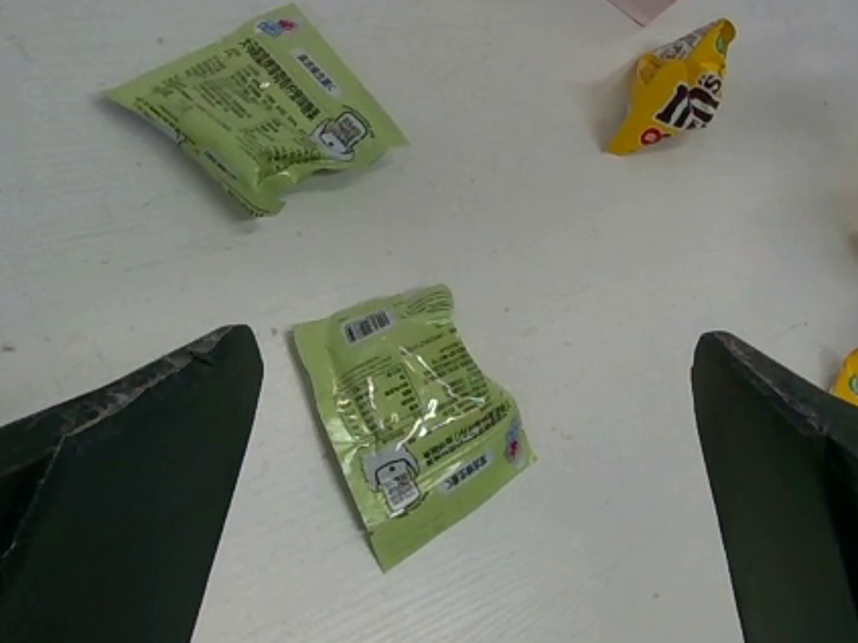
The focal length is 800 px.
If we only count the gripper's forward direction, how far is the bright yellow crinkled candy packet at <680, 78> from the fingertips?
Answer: It's 28.3 cm.
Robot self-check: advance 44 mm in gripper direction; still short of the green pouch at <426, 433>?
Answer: Yes.
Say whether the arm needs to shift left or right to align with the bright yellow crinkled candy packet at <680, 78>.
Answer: Right, judging by the image.
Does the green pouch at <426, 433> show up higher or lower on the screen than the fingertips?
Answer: In the image, the green pouch at <426, 433> appears lower than the fingertips.
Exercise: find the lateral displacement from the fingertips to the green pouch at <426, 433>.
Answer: It comes to 2.6 cm left.
